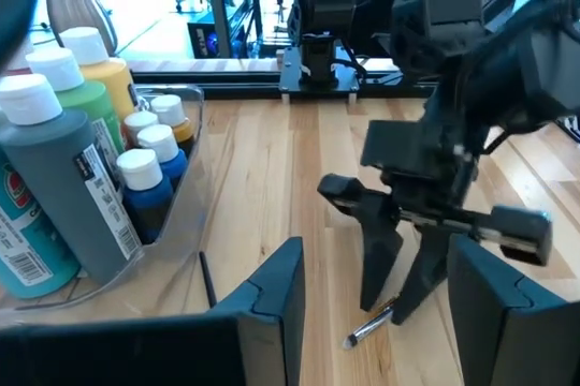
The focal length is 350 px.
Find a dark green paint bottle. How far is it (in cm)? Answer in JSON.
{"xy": [55, 183], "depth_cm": 22.2}
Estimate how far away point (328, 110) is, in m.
0.533
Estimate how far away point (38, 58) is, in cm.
22.5
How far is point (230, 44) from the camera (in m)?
1.791
